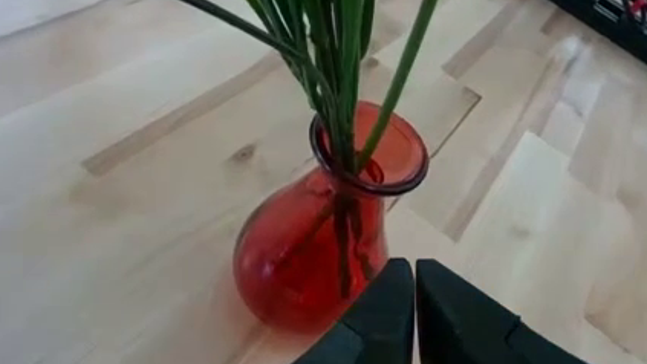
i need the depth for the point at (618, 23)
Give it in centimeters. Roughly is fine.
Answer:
56
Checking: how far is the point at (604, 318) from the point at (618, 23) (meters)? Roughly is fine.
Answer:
0.42
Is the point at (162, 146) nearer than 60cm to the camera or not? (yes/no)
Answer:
yes
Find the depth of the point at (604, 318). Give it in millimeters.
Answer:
286
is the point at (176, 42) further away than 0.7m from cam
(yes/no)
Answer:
no
